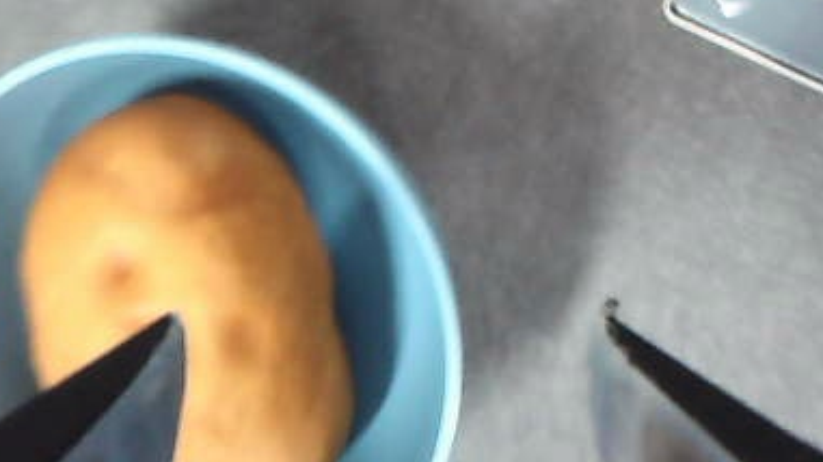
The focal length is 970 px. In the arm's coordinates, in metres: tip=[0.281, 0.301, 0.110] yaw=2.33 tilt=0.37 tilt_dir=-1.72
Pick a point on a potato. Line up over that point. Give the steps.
Potato: pixel (189, 286)
Going straight down, the gripper lands at: (486, 231)
Offset right in the picture: about -0.047 m
Offset up in the picture: about -0.003 m
Picture right, in the arm's axes = (cos(yaw), sin(yaw)) = (cos(2.33), sin(2.33)) = (-0.688, 0.725)
Picture up, in the arm's axes = (-sin(yaw), cos(yaw)) = (-0.725, -0.688)
Move = offset right * picture right + offset up * picture up = -0.047 * (-0.688, 0.725) + (-0.003) * (-0.725, -0.688) = (0.035, -0.032) m
Goal = tip + move = (0.281, 0.301) + (0.035, -0.032) = (0.316, 0.269) m
Distance to move = sqrt(0.035^2 + (-0.032)^2) = 0.047 m
Already lined up (within 0.02 m)? 0.047 >= 0.02, so no
